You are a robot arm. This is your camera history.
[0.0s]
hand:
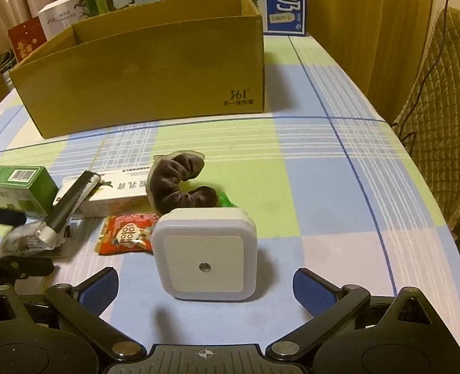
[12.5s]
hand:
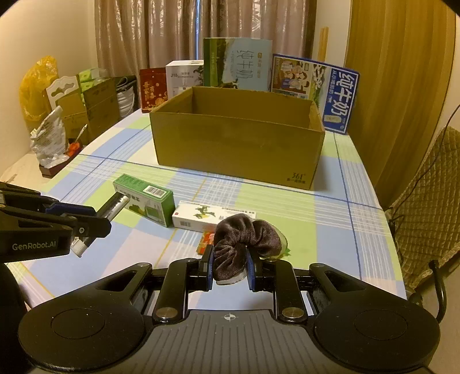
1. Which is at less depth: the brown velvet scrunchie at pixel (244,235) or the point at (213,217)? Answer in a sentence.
The brown velvet scrunchie at pixel (244,235) is closer to the camera.
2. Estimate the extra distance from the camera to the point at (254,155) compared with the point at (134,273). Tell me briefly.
Around 31.5 centimeters, I think.
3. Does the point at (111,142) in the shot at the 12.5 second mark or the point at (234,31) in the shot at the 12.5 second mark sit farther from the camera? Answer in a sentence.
It would be the point at (234,31) in the shot at the 12.5 second mark.
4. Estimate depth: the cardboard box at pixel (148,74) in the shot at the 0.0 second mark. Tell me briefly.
About 29.3 centimeters from the camera.
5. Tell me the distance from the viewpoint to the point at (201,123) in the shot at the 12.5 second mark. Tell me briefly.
Maybe 37.9 centimeters.
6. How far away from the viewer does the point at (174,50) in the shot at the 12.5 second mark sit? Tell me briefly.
Maybe 136.4 centimeters.
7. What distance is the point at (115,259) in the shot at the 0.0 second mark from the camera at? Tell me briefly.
Around 21.1 centimeters.
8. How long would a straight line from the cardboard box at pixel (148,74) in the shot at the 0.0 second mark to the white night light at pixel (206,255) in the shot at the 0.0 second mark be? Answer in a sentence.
My estimate is 23.4 centimeters.
